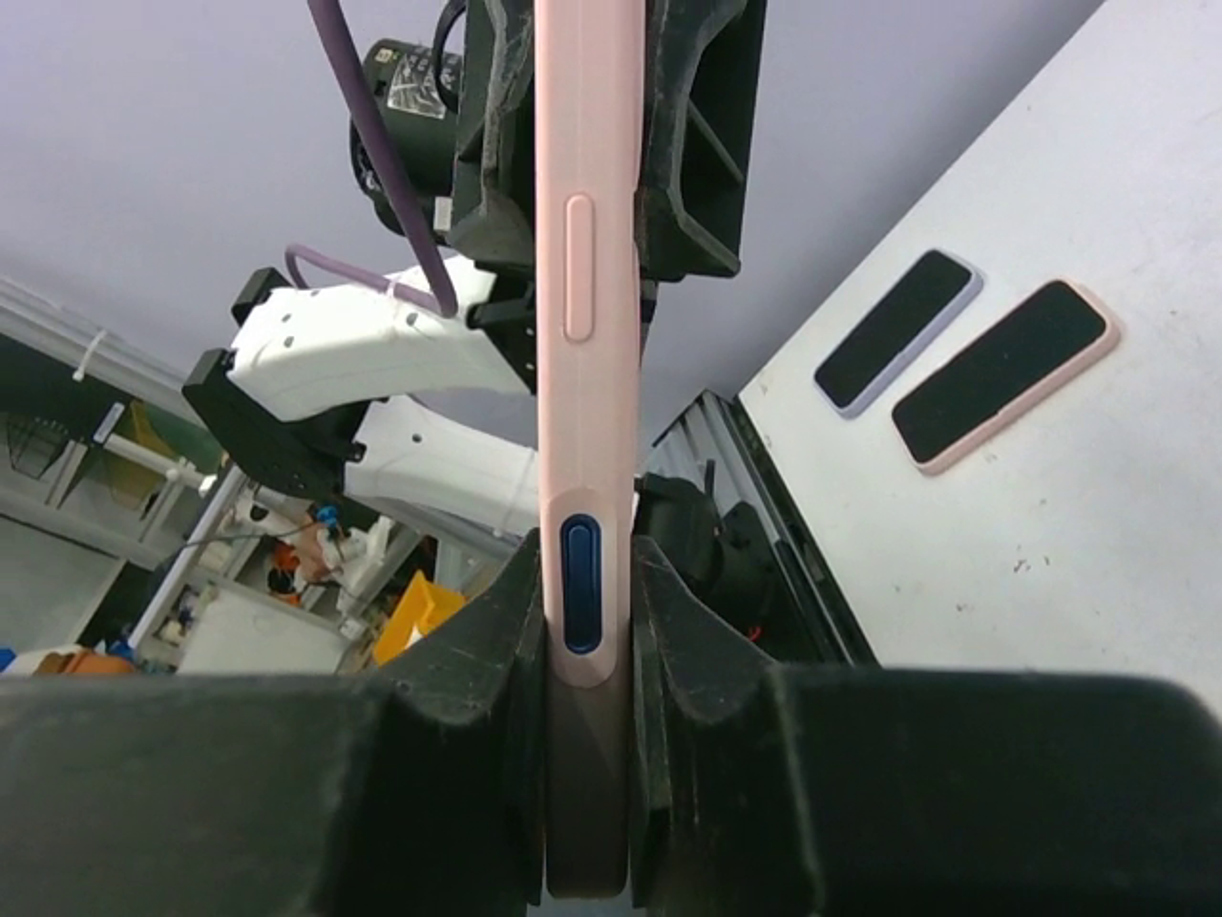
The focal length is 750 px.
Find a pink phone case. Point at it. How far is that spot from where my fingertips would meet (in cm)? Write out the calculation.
Where the fingertips would meet: pixel (592, 550), depth ≈ 14.9 cm
Pink phone case: pixel (587, 39), depth ≈ 9.0 cm
Forward = object depth - fingertip depth = 9.0 - 14.9 = -5.9 cm
Right of the fingertips ≈ 0.1 cm
Down from the fingertips ≈ -6.9 cm
Total distance = √(forward² + right² + down²) = √((-5.9)² + 0.1² + (-6.9)²) = 9.1 cm
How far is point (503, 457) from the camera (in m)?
0.51
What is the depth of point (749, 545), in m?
0.63
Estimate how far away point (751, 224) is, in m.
0.73
